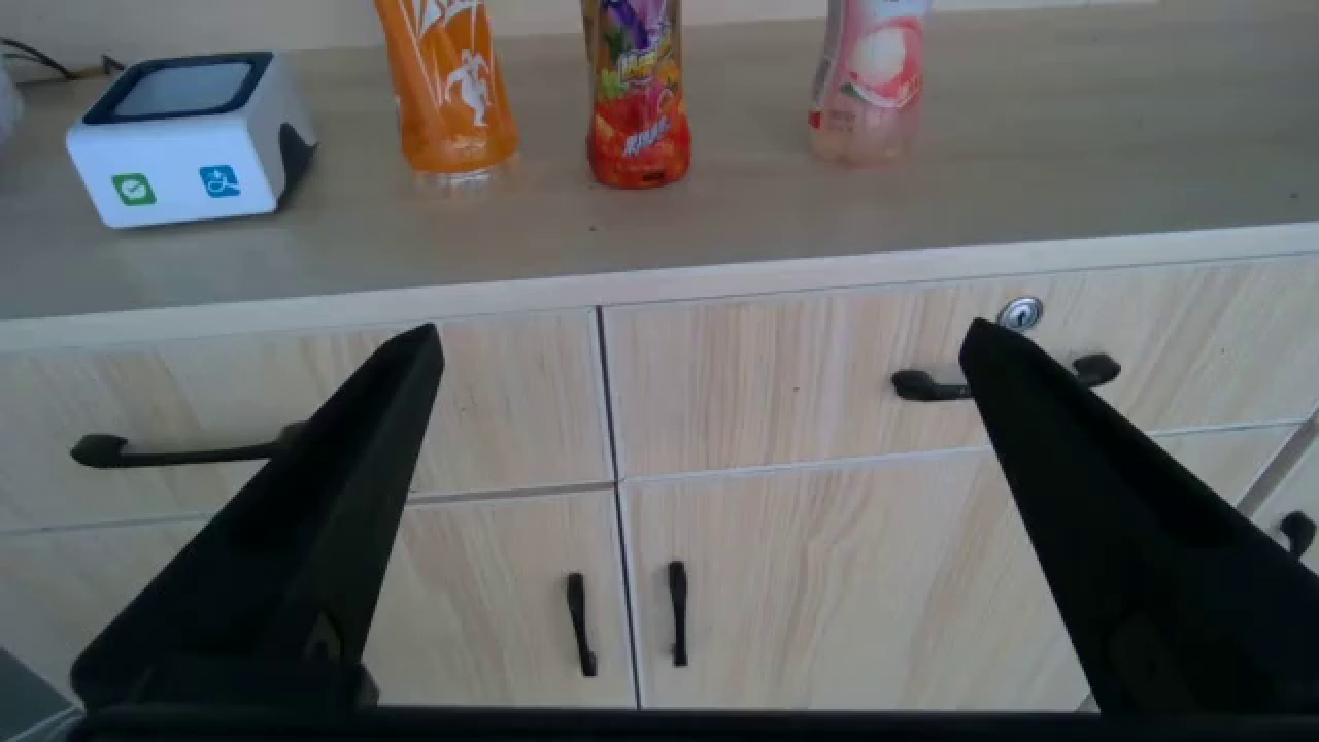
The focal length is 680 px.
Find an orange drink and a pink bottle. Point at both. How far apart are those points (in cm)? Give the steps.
Orange drink: pixel (448, 93), depth ≈ 35.5 cm
Pink bottle: pixel (874, 87), depth ≈ 38.0 cm
Offset across the image ≈ 23.4 cm
Depth offset = 38.0 - 35.5 = 2.5 cm
Distance = sqrt(offset across the image^2 + depth offset^2) = sqrt(23.4^2 + 2.5^2) = 23.5 cm
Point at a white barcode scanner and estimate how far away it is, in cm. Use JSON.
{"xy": [182, 139], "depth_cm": 34.8}
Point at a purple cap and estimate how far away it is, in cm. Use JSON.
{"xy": [635, 99], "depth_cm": 35.9}
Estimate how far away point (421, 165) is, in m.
0.382
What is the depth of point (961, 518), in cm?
51.6
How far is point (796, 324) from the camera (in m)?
0.357
